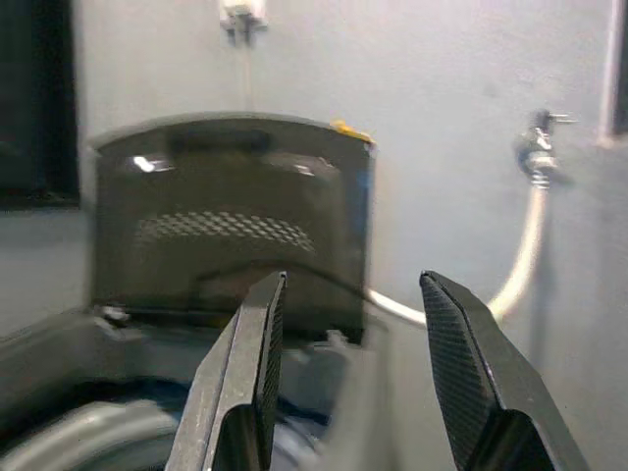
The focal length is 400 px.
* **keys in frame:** No
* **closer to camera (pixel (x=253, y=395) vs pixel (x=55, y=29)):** pixel (x=253, y=395)
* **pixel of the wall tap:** (x=537, y=147)
